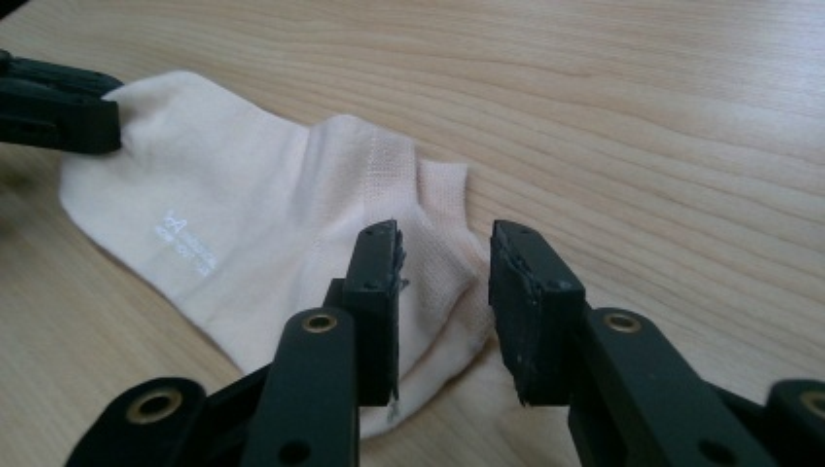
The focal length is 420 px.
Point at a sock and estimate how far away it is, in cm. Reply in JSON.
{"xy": [253, 224], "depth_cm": 15.1}
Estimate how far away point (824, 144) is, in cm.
12.8
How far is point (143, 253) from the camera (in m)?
0.162
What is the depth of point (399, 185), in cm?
12.8
